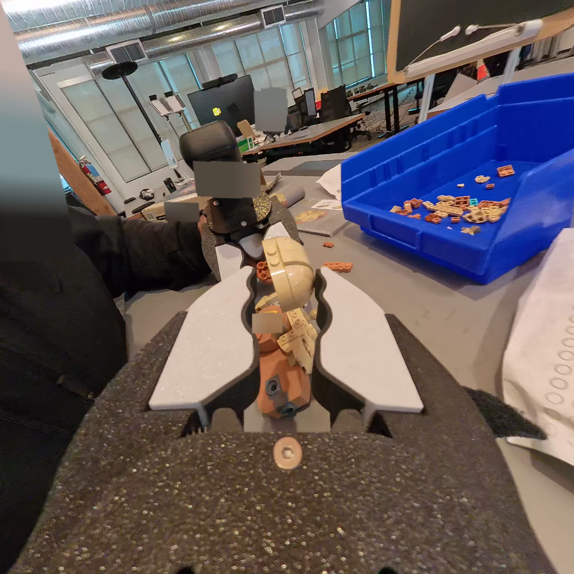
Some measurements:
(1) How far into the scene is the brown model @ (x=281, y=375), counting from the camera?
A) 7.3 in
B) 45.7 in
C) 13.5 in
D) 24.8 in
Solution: A
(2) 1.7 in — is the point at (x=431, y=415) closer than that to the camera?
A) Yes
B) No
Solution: B
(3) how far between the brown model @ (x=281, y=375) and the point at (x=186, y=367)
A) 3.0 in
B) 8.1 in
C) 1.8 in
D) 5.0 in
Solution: D
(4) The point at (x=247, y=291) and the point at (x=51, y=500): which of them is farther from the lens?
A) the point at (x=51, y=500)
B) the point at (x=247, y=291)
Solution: B
